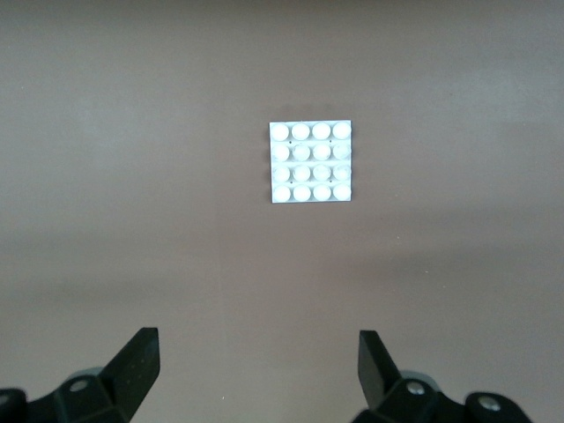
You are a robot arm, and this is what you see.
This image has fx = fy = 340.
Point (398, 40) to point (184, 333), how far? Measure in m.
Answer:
0.595 m
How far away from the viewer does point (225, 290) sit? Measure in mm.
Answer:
584 mm
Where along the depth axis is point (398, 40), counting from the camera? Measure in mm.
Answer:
516 mm
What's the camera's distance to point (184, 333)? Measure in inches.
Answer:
23.5 in
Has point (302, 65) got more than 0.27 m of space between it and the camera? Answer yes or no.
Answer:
yes
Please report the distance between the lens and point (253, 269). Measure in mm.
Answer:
578 mm
